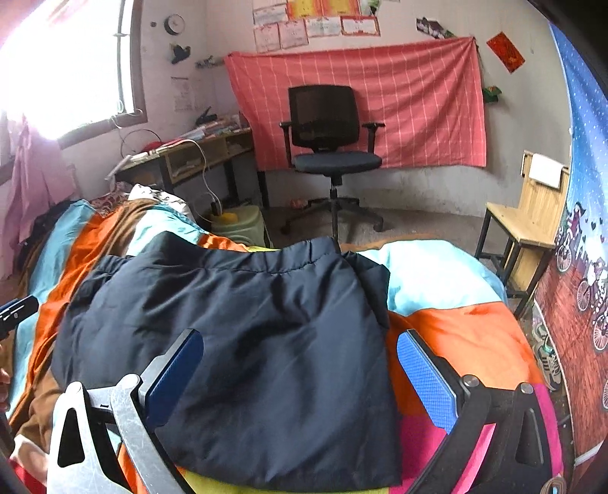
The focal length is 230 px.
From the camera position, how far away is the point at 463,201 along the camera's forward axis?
4.990 feet

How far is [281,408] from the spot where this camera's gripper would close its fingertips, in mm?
90

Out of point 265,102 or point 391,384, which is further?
point 265,102

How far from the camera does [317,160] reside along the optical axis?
119.5 centimetres

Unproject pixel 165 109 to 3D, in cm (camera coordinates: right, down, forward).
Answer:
(-84.4, -96.3, 102.9)

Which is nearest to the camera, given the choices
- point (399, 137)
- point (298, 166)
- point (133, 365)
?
point (133, 365)

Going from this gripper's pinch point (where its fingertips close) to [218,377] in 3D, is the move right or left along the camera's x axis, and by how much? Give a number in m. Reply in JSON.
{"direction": "left", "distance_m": 0.071}

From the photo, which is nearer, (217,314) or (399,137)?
(217,314)

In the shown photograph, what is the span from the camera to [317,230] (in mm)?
1555

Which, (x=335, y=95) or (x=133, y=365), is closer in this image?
(x=133, y=365)

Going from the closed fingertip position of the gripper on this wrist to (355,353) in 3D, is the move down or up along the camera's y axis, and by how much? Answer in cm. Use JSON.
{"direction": "down", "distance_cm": 4.3}

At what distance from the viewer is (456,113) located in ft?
3.759

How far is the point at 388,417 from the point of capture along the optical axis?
15.5cm

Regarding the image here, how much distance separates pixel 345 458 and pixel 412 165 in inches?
70.72

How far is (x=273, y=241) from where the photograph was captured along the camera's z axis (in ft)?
4.877

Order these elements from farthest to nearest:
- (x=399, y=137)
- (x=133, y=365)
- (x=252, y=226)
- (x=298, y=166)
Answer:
(x=399, y=137) → (x=298, y=166) → (x=252, y=226) → (x=133, y=365)

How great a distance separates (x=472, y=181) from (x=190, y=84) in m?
2.265

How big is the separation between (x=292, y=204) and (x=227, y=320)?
5.793 ft

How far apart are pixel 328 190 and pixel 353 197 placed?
22.1 cm

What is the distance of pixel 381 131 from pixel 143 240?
1.588 meters

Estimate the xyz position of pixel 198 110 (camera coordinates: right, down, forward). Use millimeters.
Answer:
(-757, -1137, 1330)

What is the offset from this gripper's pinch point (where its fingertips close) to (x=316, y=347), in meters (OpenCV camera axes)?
(0.014, 0.041, 0.079)

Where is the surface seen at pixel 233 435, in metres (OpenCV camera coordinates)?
(-0.054, 0.137, 0.144)

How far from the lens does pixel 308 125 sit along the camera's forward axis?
131.5 centimetres

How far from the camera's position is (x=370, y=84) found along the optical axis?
3.926ft

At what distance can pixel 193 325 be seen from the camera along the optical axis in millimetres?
198

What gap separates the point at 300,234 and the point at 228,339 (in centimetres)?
136.7
